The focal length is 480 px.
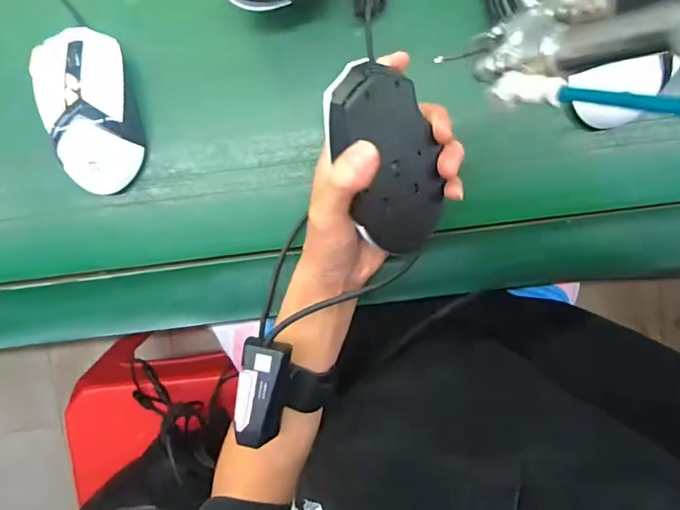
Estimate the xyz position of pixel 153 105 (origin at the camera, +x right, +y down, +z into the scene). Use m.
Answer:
(-0.154, -0.123, 0.394)

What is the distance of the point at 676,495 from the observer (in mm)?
248

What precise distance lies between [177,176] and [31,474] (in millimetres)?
1602

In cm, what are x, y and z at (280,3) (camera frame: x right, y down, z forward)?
(-4.2, -17.8, 33.9)

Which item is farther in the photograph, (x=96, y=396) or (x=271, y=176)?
(x=96, y=396)

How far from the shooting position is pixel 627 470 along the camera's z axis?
27.0 cm

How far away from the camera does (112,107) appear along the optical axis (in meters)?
0.359

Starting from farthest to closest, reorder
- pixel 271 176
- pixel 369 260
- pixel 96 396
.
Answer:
pixel 96 396 → pixel 271 176 → pixel 369 260

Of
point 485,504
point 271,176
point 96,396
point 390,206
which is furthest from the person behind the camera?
point 96,396

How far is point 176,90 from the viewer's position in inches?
15.34

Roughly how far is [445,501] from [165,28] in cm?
39.3

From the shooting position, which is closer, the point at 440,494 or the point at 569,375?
the point at 440,494

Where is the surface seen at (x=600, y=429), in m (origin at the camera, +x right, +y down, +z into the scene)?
(0.162, 0.109, 0.299)

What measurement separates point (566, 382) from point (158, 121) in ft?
1.279

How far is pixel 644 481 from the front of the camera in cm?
26.1

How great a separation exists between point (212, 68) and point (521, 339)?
0.350 m

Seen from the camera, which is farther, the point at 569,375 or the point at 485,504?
the point at 569,375

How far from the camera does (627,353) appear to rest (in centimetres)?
36.7

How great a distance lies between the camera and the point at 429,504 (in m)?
0.267

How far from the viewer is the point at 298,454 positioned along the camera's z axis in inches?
15.23

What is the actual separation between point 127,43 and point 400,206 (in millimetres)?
265

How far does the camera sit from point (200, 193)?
405 millimetres

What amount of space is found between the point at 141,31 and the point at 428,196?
10.54 inches
